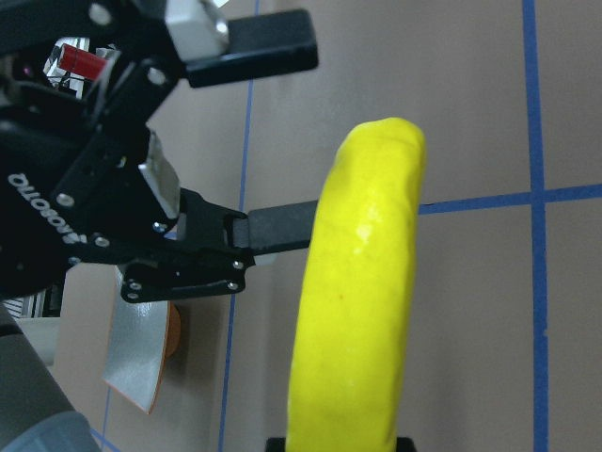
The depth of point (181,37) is 5.7 inches.
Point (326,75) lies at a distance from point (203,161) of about 11.4 inches.
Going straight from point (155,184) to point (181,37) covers 3.0 inches.
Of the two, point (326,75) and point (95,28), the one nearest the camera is point (95,28).
